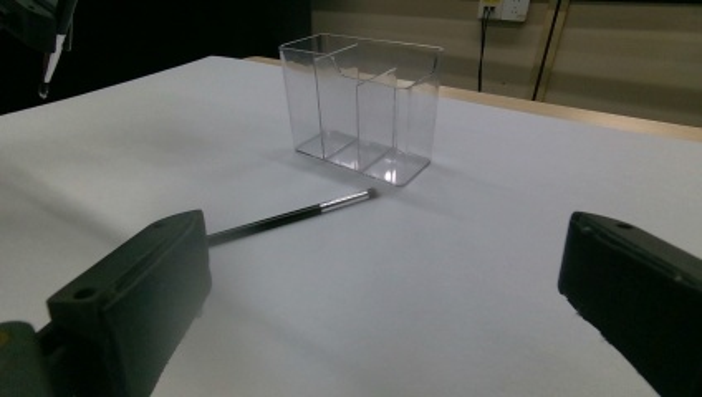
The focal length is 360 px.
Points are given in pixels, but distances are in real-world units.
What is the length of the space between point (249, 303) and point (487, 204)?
0.615 feet

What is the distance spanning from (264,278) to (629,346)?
7.48 inches

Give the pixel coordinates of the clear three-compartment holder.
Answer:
[365, 106]

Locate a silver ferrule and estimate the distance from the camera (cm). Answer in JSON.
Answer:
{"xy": [345, 202], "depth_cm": 28.2}

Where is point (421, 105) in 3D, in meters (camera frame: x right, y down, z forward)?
(0.054, -0.071, 0.275)

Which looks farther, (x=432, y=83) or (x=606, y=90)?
(x=606, y=90)

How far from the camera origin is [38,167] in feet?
1.156

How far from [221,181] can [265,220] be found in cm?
8.4

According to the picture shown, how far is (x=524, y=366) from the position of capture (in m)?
0.172

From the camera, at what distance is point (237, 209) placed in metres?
0.285

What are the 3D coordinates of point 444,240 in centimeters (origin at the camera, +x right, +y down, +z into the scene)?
(6.4, 3.0, 24.7)

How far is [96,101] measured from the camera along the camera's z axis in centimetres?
50.6

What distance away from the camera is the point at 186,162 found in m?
0.351

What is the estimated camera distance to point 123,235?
264mm

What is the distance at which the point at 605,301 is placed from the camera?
7.6 centimetres

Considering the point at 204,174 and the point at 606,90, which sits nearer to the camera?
the point at 204,174

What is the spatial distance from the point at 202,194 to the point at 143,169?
0.284 feet

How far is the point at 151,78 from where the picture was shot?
0.591 m

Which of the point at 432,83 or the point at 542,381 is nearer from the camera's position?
the point at 542,381
